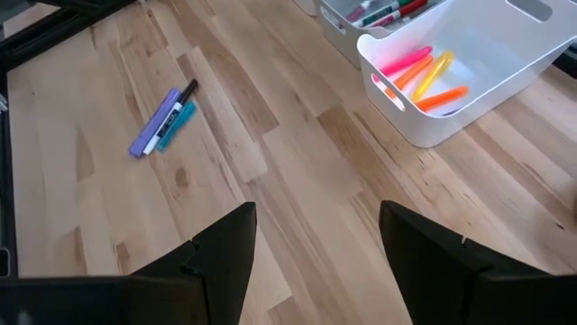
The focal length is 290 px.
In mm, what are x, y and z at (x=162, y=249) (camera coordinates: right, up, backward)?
(-161, -106, -358)

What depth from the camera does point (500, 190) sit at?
306 mm

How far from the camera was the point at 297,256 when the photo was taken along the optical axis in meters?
0.320

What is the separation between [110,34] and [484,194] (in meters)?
0.682

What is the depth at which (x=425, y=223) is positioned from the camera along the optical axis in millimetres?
84

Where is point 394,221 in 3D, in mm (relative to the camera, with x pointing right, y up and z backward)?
(32, -18, -92)

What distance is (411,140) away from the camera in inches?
13.39

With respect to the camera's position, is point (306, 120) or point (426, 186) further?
point (306, 120)

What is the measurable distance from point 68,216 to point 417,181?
1.536 feet

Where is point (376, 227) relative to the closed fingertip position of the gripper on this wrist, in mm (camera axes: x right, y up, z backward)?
(79, -51, -208)

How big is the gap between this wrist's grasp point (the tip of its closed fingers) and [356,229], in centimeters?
22.5

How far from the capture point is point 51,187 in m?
0.437

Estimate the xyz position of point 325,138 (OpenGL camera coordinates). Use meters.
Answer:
(0.040, 0.031, -0.375)

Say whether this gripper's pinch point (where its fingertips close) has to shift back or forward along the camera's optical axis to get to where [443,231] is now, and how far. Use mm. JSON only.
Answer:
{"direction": "back", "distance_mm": 31}

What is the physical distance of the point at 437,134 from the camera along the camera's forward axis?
308mm

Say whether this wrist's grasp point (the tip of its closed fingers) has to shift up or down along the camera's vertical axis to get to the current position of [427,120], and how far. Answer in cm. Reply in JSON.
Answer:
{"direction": "up", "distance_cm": 5.9}

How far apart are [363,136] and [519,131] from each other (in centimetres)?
17.3

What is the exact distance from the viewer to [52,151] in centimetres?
46.9

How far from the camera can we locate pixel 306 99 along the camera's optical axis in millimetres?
406

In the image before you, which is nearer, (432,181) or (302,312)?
(302,312)

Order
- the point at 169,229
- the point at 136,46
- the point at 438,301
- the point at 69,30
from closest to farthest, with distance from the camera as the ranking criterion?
the point at 438,301 < the point at 169,229 < the point at 136,46 < the point at 69,30

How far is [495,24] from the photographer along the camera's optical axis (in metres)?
0.361

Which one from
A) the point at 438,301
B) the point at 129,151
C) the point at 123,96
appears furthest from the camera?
the point at 123,96

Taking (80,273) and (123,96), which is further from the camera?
(123,96)

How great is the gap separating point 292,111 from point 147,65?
0.957ft

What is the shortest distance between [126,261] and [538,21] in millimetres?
557

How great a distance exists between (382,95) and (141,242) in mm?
346
